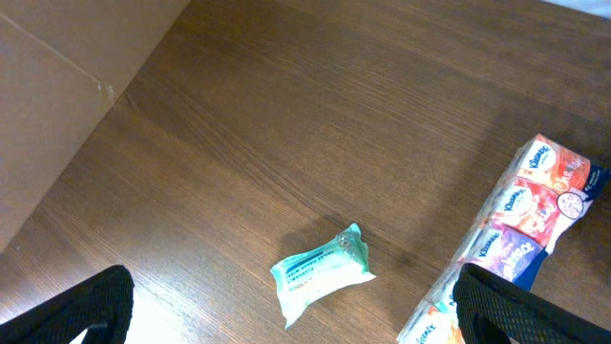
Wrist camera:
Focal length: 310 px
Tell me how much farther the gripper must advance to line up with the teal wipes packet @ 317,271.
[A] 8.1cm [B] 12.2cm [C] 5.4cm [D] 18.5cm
D
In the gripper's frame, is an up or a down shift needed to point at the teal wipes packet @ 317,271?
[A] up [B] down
B
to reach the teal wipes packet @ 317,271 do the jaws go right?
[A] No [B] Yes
B
